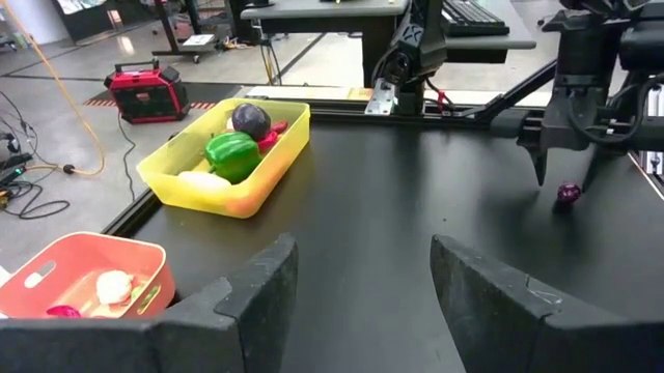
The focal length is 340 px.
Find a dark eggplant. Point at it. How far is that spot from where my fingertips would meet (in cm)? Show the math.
Where the fingertips would meet: at (366, 248), depth ≈ 11.0 cm
Dark eggplant: at (249, 118), depth ≈ 55.7 cm
Forward = object depth - fingertip depth = 55.7 - 11.0 = 44.7 cm
Right of the fingertips ≈ -15.2 cm
Down from the fingertips ≈ -13.7 cm
Total distance = √(forward² + right² + down²) = √(44.7² + (-15.2)² + (-13.7)²) = 49.2 cm
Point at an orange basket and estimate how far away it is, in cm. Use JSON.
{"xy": [84, 280], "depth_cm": 40.2}
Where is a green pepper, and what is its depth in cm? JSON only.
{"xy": [230, 153], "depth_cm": 50.4}
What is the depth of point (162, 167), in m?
0.528
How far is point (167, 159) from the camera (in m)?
0.537
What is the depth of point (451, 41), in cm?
85.7
